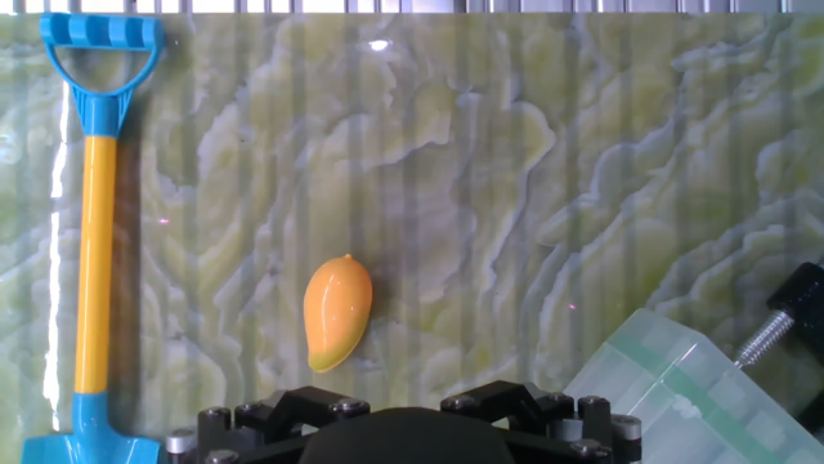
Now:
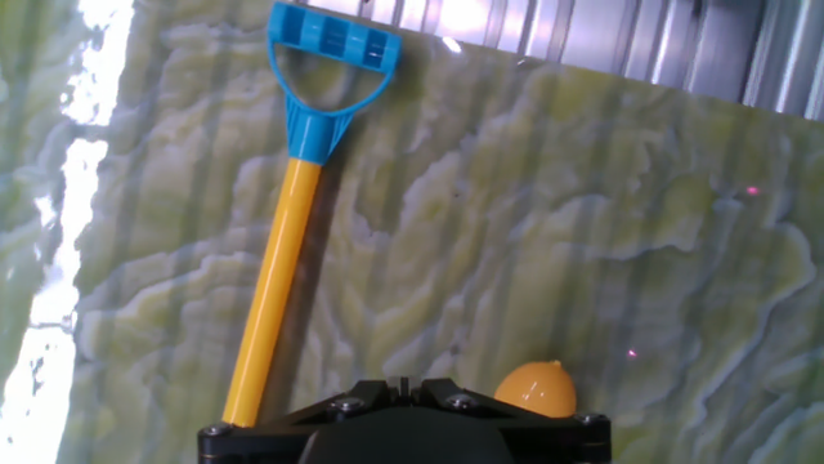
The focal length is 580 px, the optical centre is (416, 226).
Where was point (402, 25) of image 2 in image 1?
[163, 11]
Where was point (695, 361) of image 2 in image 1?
[475, 233]
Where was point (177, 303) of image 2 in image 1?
[25, 286]
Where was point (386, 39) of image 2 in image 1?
[142, 22]
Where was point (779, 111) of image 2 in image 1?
[492, 11]
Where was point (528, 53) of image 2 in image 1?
[273, 10]
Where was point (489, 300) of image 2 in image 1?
[292, 223]
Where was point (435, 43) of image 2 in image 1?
[194, 18]
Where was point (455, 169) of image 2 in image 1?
[236, 119]
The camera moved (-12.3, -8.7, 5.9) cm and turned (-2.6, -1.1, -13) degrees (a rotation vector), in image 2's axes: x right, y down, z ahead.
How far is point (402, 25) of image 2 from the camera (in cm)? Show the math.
Same point in image 1: (163, 11)
Lens distortion: small
Corrected for the turn = (163, 11) rotated by (2.6, 1.1, 13) degrees = (229, -69)
Disparity in x = 229 - 402 = -173 px
Pixels from centre = 229 - 416 = -187 px
Depth = (focal length * move right - pixels from centre * move ahead) / disparity = (580 * (-12.3) - (-187) * 5.9) / (-173) = (-7134 - (-1103.3)) / (-173) = -6030.7 / (-173) = 34.9 cm
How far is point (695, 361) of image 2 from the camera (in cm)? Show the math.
Same point in image 1: (475, 233)
Lens distortion: small
Corrected for the turn = (475, 233) rotated by (2.6, 1.1, 13) degrees = (486, 221)
Disparity in x = 486 - 695 = -209 px
Pixels from centre = 486 - 416 = 70 px
Depth = (focal length * move right - pixels from centre * move ahead) / disparity = (580 * (-12.3) - 70 * 5.9) / (-209) = (-7134 - 413) / (-209) = -7547 / (-209) = 36.1 cm
